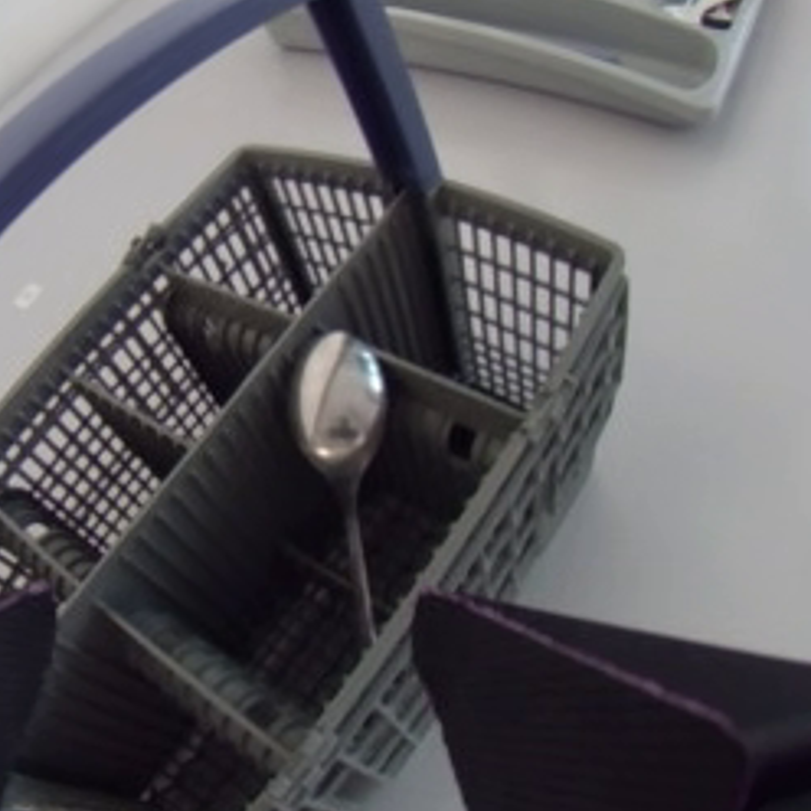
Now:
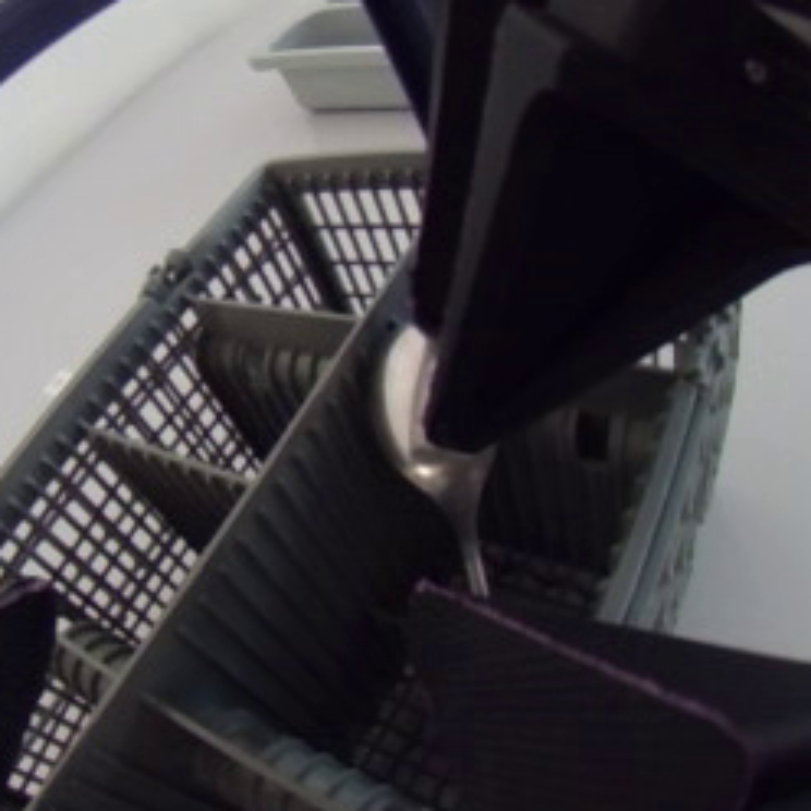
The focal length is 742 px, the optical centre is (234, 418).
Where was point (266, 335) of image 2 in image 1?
[222, 308]
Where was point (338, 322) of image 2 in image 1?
[279, 316]
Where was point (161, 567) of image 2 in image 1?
[120, 479]
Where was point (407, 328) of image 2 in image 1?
[329, 335]
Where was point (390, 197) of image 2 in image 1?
[344, 196]
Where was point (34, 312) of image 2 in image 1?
[17, 224]
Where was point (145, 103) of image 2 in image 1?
[134, 16]
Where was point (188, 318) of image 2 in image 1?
[160, 283]
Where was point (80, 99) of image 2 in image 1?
[71, 7]
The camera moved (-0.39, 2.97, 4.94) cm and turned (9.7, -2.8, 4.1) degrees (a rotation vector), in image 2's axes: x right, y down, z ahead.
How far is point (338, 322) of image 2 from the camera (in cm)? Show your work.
Same point in image 1: (279, 316)
Lens distortion: small
With the camera's turn undone = (279, 316) rotated by (-9.7, 2.8, -4.1) degrees = (312, 438)
Parallax in y = 438 - 322 = 116 px
Pixels from centre = 438 - 418 = 20 px
Depth = (focal length * move down - pixels from centre * move ahead) / parallax = (742 * 2.97 - 20 * 4.94) / 116 = (2203.74 - 98.8) / 116 = 2104.94 / 116 = 18.1 cm
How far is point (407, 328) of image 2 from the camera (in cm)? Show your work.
Same point in image 1: (329, 335)
Lens distortion: small
With the camera's turn undone = (329, 335) rotated by (-9.7, 2.8, -4.1) degrees = (364, 453)
Parallax in y = 453 - 328 = 125 px
Pixels from centre = 453 - 418 = 35 px
Depth = (focal length * move down - pixels from centre * move ahead) / parallax = (742 * 2.97 - 35 * 4.94) / 125 = (2203.74 - 172.9) / 125 = 2030.84 / 125 = 16.2 cm
